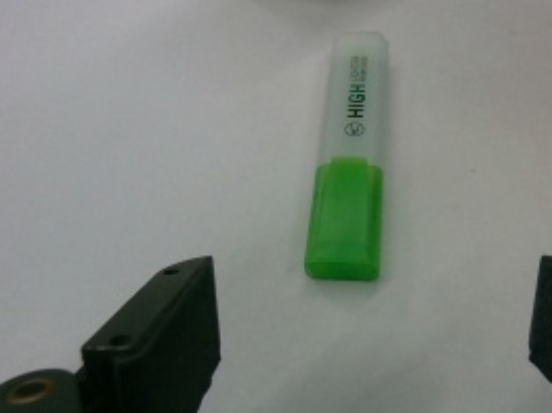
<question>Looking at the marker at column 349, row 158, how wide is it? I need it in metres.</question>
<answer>Around 0.024 metres</answer>
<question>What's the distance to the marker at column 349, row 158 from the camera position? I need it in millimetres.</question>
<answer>Around 170 millimetres</answer>
